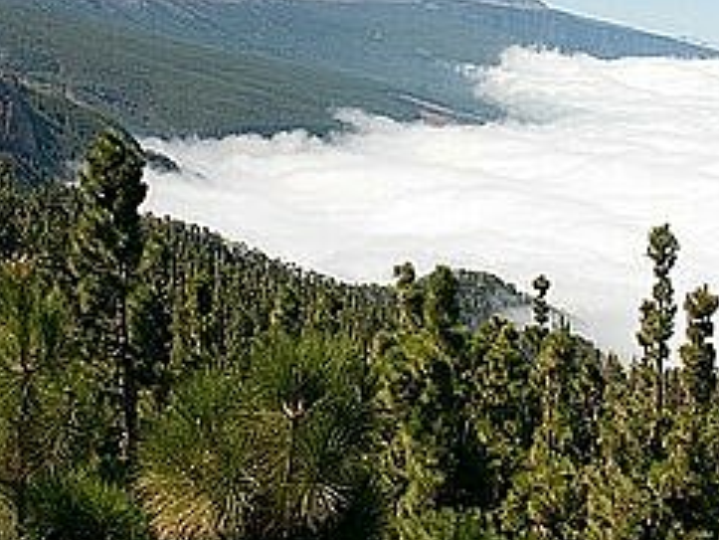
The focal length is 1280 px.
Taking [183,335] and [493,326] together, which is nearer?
[493,326]

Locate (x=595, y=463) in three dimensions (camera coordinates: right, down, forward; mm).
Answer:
(5473, 4516, 29371)

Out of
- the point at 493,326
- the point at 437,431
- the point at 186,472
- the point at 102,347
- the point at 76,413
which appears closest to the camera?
the point at 186,472

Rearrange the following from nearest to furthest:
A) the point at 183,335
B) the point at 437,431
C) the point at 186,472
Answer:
the point at 186,472, the point at 437,431, the point at 183,335

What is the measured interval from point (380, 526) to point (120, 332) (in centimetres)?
2229

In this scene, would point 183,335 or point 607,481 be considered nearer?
point 607,481

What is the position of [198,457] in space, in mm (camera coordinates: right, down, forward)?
(-634, 756, 5310)

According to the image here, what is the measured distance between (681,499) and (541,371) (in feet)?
45.3

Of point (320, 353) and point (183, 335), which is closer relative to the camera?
point (320, 353)

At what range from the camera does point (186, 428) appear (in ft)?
17.5

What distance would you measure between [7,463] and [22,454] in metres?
0.09

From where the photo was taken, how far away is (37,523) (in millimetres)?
6927

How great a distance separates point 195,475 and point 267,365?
52cm

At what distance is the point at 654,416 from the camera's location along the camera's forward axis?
2871cm

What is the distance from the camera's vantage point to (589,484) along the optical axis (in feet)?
86.1

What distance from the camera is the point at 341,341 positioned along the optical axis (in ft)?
18.0

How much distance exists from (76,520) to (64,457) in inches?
13.2

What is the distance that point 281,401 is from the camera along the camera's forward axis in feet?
17.4

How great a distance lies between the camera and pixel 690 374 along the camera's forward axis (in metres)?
31.4

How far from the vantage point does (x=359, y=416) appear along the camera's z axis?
17.9 ft

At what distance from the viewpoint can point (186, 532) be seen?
5.37 meters

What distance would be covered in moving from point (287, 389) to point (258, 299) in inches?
2621

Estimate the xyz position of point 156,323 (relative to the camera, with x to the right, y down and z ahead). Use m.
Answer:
(-4.92, 1.32, 32.69)
